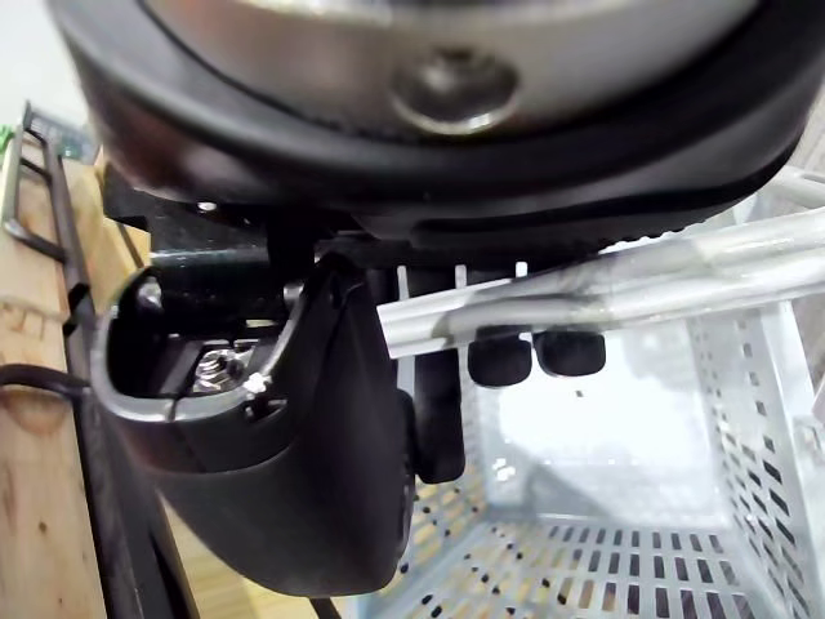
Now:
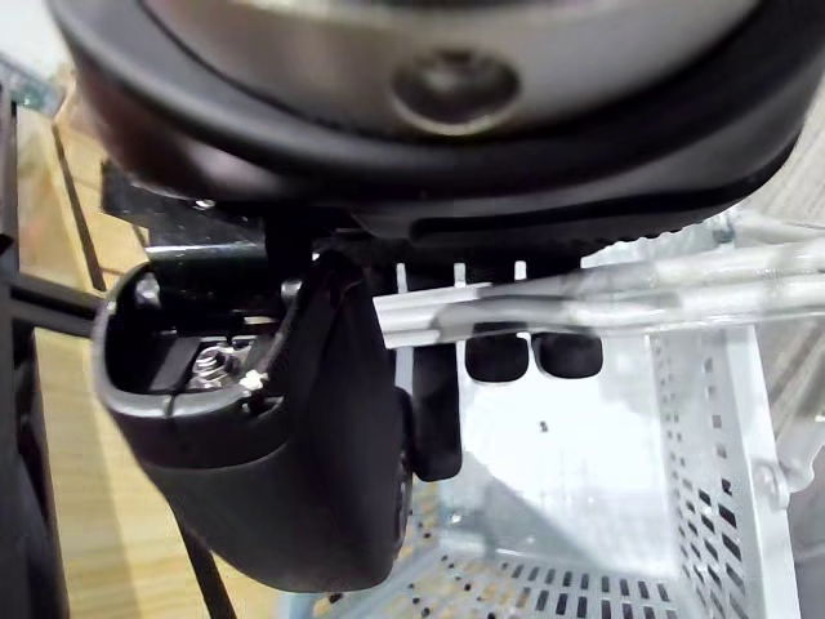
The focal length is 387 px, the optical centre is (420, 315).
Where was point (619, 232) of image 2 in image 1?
on the gripper
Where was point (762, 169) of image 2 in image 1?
on the gripper
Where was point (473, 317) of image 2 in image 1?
moved
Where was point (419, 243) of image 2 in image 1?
on the gripper
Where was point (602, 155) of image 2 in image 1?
on the gripper
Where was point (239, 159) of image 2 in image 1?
on the gripper
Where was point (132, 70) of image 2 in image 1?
on the gripper
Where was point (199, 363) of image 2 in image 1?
on the gripper
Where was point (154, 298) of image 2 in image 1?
on the gripper
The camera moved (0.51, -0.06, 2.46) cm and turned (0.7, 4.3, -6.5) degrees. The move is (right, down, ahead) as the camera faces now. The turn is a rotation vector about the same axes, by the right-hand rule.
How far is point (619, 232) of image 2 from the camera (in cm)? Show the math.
Same point in image 1: it moves with the camera, so can't triangulate
Depth ≈ 7.1 cm
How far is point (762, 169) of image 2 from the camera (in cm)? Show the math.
Same point in image 1: it moves with the camera, so can't triangulate
Depth ≈ 6.0 cm
